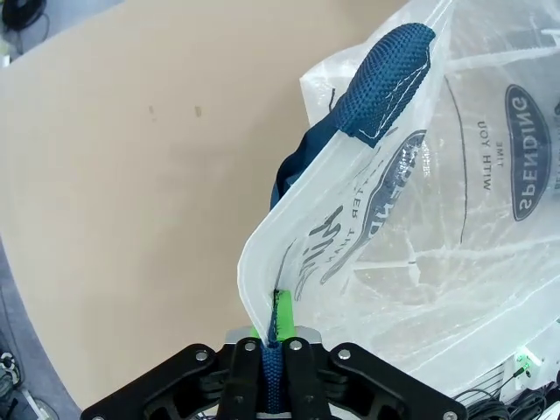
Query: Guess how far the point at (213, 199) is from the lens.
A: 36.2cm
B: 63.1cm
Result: A: 36.2cm
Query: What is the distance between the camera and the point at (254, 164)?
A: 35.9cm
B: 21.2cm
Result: A: 35.9cm
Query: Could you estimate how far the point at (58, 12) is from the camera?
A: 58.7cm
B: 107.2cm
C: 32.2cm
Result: B: 107.2cm
